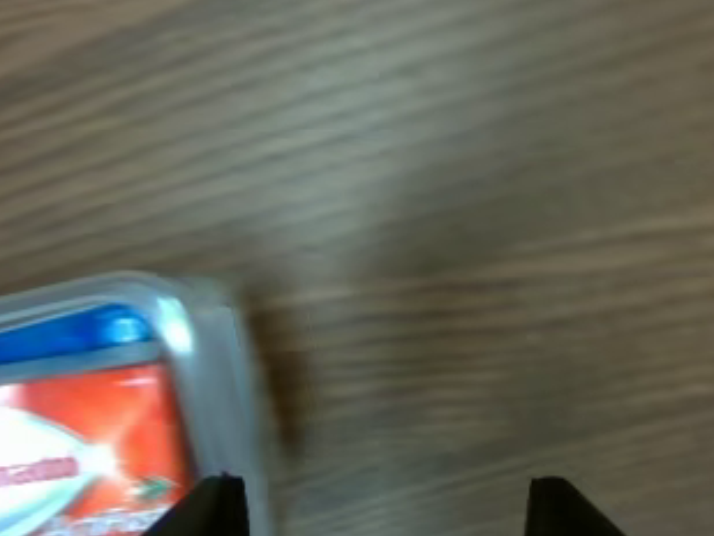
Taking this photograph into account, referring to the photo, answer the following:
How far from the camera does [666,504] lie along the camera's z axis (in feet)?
0.973

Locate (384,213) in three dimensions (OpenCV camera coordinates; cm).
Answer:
(1.1, -2.1, 28.8)

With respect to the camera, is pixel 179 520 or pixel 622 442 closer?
pixel 179 520

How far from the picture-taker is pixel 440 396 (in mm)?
295

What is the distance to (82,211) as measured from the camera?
0.293 metres

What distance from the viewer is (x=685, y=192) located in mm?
283

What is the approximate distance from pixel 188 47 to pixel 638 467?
0.240m

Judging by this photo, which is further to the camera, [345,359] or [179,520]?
[345,359]

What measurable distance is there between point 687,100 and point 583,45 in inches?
1.76

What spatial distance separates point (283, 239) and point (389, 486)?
0.107 metres

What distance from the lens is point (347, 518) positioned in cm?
30.3

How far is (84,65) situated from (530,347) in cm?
20.4

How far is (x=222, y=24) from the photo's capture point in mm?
283

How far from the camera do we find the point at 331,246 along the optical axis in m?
0.291

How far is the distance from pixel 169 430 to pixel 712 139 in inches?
8.71

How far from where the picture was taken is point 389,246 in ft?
0.950

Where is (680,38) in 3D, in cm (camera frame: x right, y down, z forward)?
(12.2, -8.7, 27.6)

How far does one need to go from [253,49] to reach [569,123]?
0.124 m

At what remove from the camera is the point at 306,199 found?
0.289m

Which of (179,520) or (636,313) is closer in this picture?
(179,520)

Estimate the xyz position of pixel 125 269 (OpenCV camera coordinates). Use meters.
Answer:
(-0.090, 0.000, 0.295)
